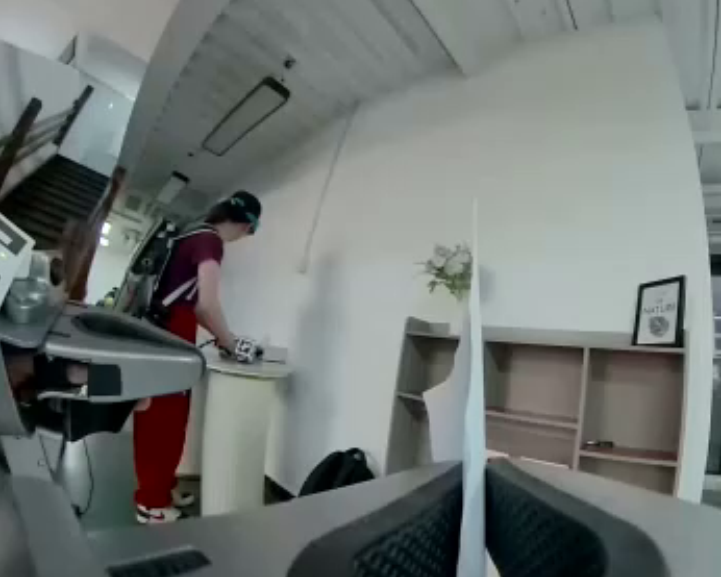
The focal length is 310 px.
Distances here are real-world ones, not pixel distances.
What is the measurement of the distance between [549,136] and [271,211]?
226.2 cm

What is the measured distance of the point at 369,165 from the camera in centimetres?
197.7

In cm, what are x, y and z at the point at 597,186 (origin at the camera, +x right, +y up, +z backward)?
(83.5, 40.2, -90.7)

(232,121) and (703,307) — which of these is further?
(232,121)

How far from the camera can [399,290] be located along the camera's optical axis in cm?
145.4

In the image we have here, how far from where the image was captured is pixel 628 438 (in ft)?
2.036

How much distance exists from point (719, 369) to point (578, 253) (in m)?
2.317

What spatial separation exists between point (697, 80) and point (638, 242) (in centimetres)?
168.1

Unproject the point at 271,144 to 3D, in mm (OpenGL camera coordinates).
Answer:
(-963, 1443, -3273)

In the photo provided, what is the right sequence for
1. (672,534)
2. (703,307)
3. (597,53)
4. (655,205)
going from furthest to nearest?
(597,53) → (655,205) → (703,307) → (672,534)

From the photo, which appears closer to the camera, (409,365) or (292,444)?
(409,365)

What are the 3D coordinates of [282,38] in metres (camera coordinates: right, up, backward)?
(-0.665, 1.698, -2.005)

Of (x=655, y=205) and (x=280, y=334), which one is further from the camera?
(x=280, y=334)

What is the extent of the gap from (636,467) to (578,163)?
1.128 metres

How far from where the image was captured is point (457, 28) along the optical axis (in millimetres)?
1434

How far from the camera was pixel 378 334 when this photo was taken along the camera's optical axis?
1.468 m

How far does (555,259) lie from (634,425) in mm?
626

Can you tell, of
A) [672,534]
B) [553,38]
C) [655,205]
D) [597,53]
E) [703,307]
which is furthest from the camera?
[553,38]

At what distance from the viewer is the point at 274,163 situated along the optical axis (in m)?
3.226

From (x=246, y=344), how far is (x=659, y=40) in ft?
8.147

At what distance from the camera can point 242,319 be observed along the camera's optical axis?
2530 mm

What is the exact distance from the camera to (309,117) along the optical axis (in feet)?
9.126

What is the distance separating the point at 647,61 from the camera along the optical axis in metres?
0.863
